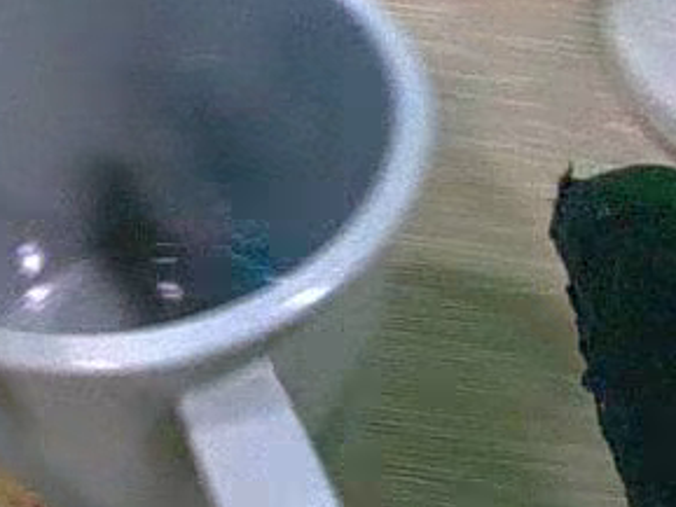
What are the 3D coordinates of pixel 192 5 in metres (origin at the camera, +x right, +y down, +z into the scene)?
(-0.025, -0.043, 0.159)

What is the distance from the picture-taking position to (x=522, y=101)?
0.880ft

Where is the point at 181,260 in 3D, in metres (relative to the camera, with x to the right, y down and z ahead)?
(-0.033, 0.001, 0.197)

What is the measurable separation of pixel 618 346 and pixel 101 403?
0.06 metres

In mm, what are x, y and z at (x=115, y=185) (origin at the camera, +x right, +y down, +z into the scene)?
(-45, -13, 186)

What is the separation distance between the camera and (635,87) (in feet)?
0.86

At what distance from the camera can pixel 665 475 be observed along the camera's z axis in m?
0.09

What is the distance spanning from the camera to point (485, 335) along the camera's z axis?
0.708 feet

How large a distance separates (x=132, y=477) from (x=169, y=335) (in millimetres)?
28

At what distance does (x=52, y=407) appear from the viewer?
0.359 feet

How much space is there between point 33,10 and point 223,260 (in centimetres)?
6.6

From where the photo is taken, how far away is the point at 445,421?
201 mm

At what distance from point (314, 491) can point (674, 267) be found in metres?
0.04

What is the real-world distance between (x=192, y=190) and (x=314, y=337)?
0.255ft

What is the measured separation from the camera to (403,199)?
0.12m

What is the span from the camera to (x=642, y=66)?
0.845ft

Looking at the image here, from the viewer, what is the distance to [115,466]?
0.12 m
